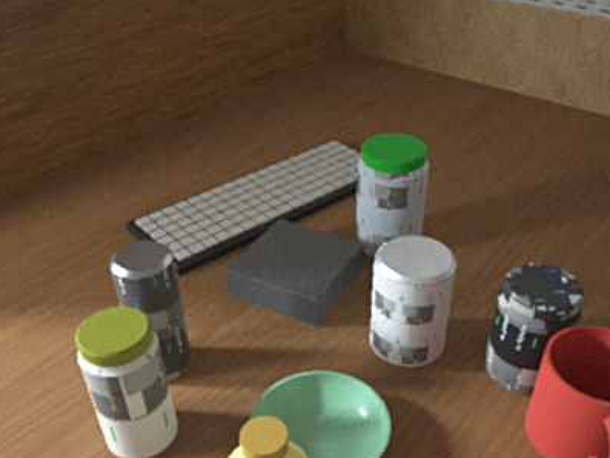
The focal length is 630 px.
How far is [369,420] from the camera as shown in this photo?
1.772ft

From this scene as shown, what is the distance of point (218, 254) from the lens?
30.02 inches

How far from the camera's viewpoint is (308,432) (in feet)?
1.77

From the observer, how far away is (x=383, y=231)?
0.73 meters

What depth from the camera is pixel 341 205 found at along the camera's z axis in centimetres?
86.3

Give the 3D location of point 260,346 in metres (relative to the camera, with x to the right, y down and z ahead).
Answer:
(-0.045, 0.120, 0.638)

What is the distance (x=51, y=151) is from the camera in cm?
93.1

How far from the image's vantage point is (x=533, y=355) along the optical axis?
54.3cm

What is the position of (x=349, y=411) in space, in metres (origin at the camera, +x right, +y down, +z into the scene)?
(0.040, 0.163, 0.555)

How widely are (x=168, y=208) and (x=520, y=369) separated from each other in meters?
0.49

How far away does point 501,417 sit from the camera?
55.4 cm

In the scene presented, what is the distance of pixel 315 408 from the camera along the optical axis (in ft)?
1.84

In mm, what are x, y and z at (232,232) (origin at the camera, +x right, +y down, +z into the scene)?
(-88, 6, 783)
